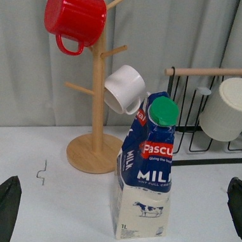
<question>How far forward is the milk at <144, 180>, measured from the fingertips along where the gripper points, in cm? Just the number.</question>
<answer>13.9</answer>
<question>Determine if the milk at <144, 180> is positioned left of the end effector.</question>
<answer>no</answer>
